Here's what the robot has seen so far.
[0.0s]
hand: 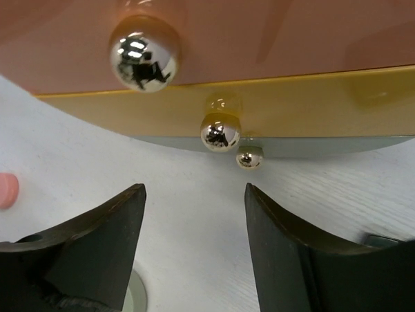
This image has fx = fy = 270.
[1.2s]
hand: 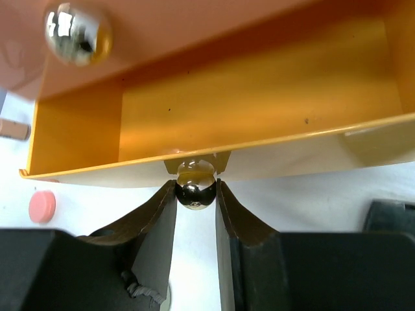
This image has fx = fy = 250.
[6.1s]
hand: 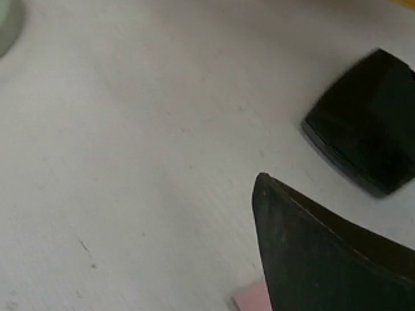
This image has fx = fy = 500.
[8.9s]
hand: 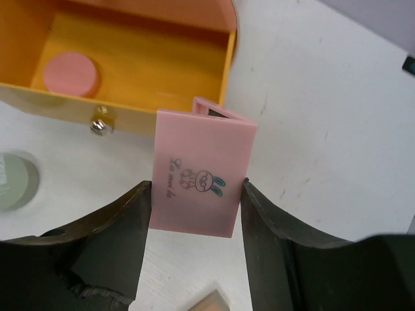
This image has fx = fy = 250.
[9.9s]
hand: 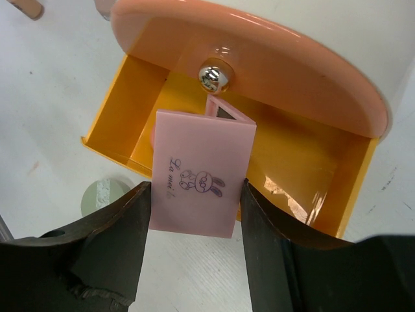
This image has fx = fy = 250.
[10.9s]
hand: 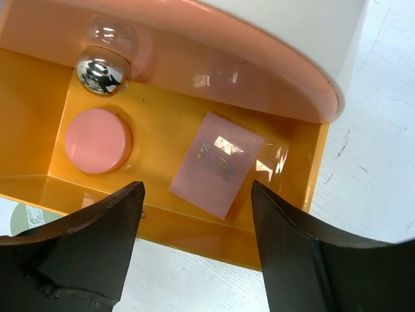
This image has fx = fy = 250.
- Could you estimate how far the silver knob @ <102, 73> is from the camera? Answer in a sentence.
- It's about 10.7 cm away.
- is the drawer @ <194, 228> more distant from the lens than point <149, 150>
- nope
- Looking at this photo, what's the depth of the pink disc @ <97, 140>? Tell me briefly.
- 20.9 cm.
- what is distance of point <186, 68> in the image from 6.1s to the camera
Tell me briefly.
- About 32.5 cm from the camera.
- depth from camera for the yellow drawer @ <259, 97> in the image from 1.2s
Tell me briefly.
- About 17.1 cm from the camera.
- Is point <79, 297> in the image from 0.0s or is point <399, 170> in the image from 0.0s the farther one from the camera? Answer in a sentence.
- Point <399, 170> in the image from 0.0s is more distant.
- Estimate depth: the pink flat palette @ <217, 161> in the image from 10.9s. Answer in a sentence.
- I'd estimate 20.4 cm.
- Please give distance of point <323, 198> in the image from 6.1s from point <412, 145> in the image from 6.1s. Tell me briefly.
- ~5.5 cm
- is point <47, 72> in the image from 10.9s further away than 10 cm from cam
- yep
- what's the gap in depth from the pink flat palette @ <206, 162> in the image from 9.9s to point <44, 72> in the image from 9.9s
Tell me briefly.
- Roughly 34.3 cm.
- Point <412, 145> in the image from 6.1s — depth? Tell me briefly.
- Roughly 28.7 cm.
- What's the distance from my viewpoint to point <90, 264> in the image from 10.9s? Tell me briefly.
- Somewhere near 8.4 cm.
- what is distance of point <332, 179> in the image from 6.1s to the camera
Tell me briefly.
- 30.5 cm, roughly.
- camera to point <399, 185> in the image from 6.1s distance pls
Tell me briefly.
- Depth: 28.4 cm.
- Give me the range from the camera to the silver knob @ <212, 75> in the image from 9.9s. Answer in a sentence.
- The camera is 15.7 cm from the silver knob @ <212, 75> in the image from 9.9s.
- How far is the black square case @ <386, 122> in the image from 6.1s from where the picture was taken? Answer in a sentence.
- I'd say 29.1 cm.
